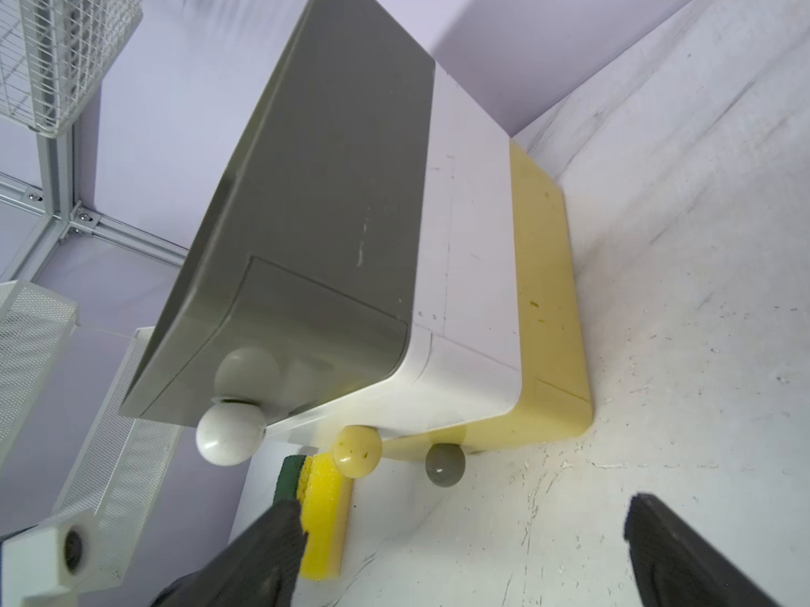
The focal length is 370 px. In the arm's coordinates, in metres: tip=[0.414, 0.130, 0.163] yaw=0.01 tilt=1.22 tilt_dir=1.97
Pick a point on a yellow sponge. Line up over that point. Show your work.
Yellow sponge: pixel (322, 493)
Where the gripper would land: (681, 545)
Error right in the image ≈ -0.351 m
Error up in the image ≈ 0.054 m
Image right, in the arm's axes = (cos(yaw), sin(yaw)) = (cos(0.01), sin(0.01)) = (1.000, 0.010)
Image up, in the arm's axes = (-sin(yaw), cos(yaw)) = (-0.010, 1.000)
Move = error right × image right + error up × image up = -0.351 × (1.000, 0.010) + 0.054 × (-0.010, 1.000) = (-0.352, 0.050) m
New position = tip + move = (0.414, 0.130) + (-0.352, 0.050) = (0.062, 0.180) m
Length of the move = √((-0.352)² + 0.050²) = 0.356 m
Already lined up (within 0.02 m)? 0.356 ≥ 0.02, so no
